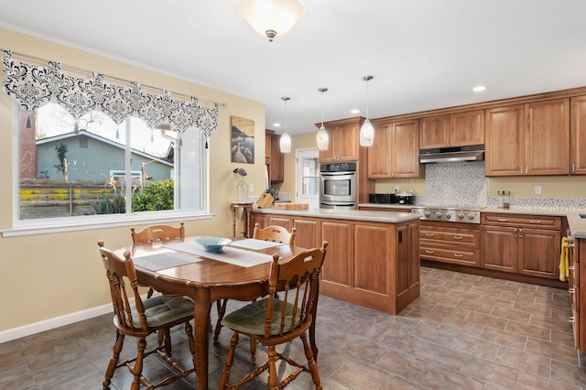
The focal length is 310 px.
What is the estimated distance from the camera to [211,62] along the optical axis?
3105 mm

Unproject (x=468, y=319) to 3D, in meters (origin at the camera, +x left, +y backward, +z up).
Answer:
(-1.59, -2.80, -1.13)

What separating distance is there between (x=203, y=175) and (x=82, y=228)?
141 centimetres

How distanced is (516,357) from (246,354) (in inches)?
74.8

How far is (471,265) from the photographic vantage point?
423cm

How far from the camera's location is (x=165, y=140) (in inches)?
139

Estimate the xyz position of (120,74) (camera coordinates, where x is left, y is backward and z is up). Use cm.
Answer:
(168, -300, 117)

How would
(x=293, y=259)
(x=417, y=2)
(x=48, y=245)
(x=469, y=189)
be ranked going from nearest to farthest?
(x=293, y=259)
(x=417, y=2)
(x=48, y=245)
(x=469, y=189)

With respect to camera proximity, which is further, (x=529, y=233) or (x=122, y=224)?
(x=529, y=233)

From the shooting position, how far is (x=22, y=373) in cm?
197

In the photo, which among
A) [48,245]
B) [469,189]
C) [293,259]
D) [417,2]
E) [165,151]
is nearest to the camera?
[293,259]

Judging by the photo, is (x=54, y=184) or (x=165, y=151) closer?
(x=54, y=184)

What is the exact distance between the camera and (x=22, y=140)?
2.58m

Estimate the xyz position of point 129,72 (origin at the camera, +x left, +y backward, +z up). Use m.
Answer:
(1.63, -3.07, 1.22)

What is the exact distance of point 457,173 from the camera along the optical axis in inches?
193

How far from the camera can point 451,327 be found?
2.63 metres

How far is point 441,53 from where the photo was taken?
9.38 ft

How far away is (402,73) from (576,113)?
2.34 meters

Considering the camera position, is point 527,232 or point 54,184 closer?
point 54,184

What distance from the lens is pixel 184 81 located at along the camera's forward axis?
352 cm

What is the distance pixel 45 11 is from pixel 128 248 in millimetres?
1814

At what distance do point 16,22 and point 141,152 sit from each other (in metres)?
1.38

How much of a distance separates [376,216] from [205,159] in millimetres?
2155
